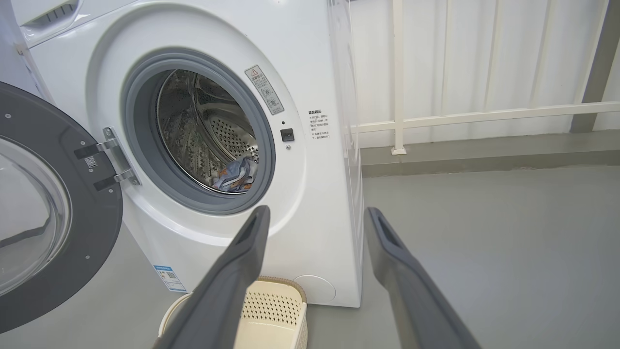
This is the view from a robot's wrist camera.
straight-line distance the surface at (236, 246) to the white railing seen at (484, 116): 130.4 centimetres
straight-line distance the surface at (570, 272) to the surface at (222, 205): 83.5 centimetres
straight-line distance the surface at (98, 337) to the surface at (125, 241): 52.3 centimetres
